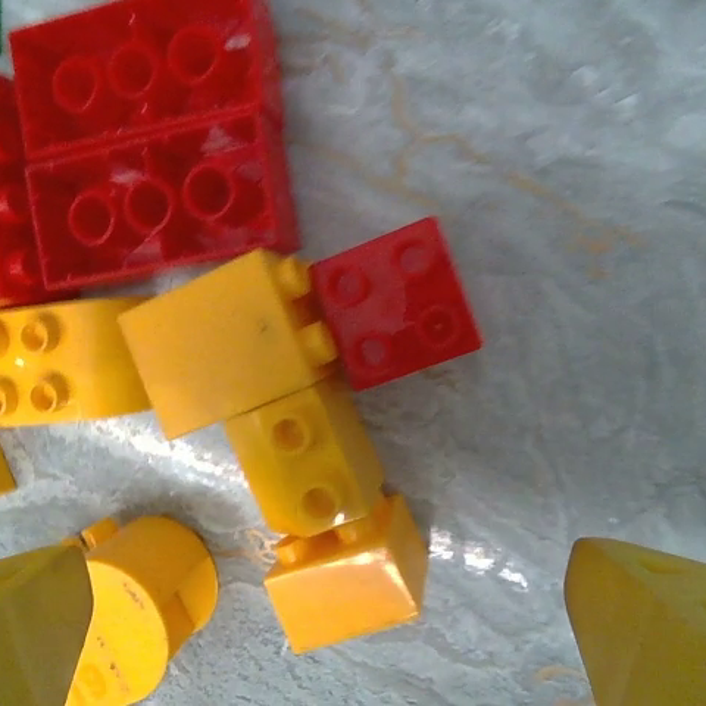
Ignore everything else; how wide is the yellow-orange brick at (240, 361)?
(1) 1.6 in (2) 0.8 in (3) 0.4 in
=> 1
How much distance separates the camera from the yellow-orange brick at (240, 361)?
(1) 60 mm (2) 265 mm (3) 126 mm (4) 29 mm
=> 3
